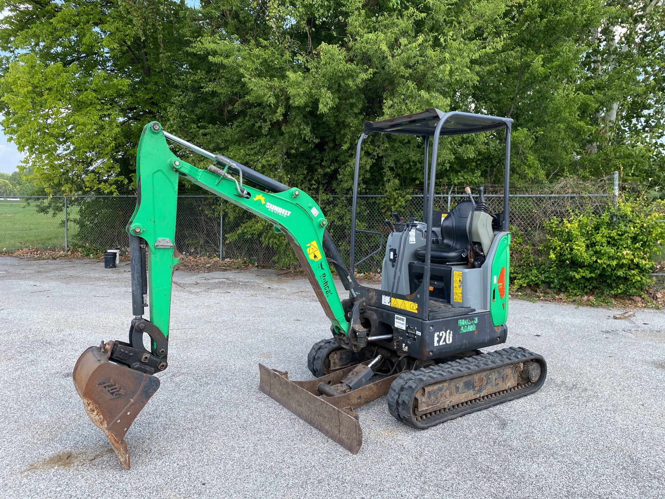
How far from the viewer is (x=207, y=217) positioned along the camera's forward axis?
46.3ft

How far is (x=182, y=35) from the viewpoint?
44.5 feet

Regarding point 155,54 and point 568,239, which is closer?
point 568,239

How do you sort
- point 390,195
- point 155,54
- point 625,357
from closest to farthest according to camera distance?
point 625,357 < point 390,195 < point 155,54

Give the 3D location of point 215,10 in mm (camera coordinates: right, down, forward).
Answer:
(-2608, -5305, 10969)

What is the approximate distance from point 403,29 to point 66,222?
12.1m

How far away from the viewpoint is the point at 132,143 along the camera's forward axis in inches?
580

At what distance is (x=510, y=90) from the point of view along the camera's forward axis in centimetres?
1314

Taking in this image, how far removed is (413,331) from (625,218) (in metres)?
6.63

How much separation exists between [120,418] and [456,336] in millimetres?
2935

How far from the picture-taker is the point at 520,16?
13.0 metres

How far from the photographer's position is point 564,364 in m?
5.83

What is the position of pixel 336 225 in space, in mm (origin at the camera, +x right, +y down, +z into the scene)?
(106, -600, 12117)

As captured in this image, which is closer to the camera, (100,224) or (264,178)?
(264,178)

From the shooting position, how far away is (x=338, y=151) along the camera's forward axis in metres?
11.4

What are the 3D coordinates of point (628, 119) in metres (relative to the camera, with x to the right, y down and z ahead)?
(11.43, -5.02, 19.05)

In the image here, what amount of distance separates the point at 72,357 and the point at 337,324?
3.36 metres

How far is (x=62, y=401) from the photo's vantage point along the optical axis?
467 cm

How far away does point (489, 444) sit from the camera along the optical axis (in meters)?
3.91

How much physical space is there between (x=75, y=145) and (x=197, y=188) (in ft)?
11.2

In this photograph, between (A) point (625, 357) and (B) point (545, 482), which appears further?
(A) point (625, 357)

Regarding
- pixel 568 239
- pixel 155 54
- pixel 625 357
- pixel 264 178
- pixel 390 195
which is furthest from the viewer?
pixel 155 54

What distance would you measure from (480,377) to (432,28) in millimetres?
8698
